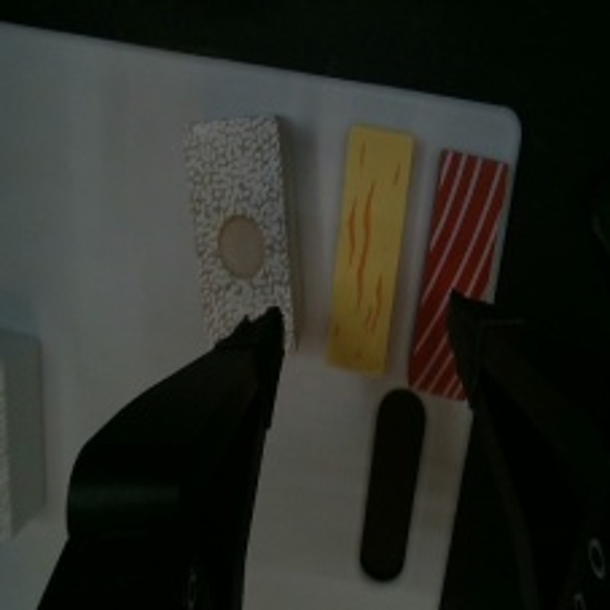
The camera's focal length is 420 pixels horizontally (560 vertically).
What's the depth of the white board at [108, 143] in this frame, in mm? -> 177 millimeters
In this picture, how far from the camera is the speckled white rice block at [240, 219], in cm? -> 15.7 centimeters
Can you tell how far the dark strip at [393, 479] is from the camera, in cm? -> 19.6 centimeters
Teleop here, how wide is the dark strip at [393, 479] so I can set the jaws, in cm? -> 2.1 centimeters
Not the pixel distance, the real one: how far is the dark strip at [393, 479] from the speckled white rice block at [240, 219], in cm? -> 11.4 centimeters
